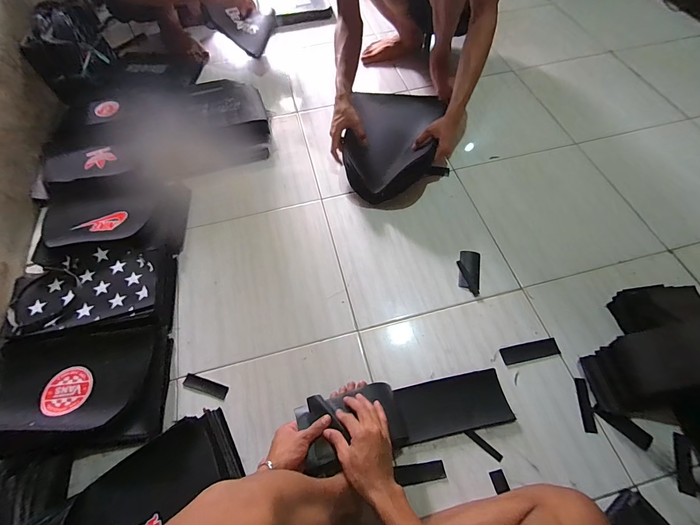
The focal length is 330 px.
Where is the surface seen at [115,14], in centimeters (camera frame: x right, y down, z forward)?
(-85.3, -90.5, 119.8)

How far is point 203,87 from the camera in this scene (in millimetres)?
1169

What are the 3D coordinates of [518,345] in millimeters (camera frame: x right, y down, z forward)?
(363, 179, 709)

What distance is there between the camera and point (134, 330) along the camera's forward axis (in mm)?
703

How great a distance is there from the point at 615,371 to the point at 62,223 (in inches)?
51.35

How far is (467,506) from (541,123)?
3.513 feet

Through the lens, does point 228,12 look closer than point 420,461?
No

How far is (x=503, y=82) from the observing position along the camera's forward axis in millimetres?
1161

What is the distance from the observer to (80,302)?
74.4cm

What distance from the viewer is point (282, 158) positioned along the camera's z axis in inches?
39.88

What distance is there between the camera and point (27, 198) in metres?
0.90

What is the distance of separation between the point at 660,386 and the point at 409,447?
49.3cm

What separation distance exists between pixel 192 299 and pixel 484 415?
692 mm

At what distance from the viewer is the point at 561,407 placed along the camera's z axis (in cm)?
64.6

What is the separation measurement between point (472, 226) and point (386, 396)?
49.1 cm

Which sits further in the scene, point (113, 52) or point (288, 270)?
point (113, 52)

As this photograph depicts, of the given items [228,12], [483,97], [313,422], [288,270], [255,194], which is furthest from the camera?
[228,12]

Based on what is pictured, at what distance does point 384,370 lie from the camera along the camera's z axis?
695mm

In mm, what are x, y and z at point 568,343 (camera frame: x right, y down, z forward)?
(468, 173, 705)

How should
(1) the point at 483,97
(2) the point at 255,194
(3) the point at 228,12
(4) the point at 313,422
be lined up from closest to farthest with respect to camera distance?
(4) the point at 313,422 → (2) the point at 255,194 → (1) the point at 483,97 → (3) the point at 228,12

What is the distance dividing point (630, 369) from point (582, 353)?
80 mm

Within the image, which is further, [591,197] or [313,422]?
[591,197]

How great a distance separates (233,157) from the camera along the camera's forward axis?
99.8 cm
